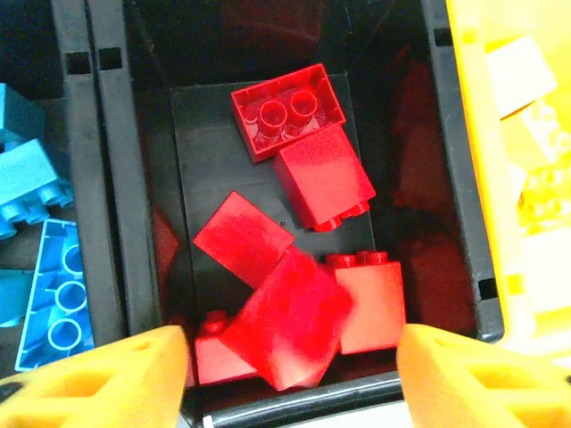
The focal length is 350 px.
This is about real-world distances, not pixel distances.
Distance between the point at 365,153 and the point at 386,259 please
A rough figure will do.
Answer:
I'd say 0.06 m.
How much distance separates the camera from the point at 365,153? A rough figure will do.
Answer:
0.18 m.
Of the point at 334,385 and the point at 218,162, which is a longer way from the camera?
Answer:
It would be the point at 218,162.
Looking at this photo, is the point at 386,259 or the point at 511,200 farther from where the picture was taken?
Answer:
The point at 386,259 is more distant.
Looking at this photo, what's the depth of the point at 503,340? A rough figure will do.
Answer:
About 0.12 m from the camera.
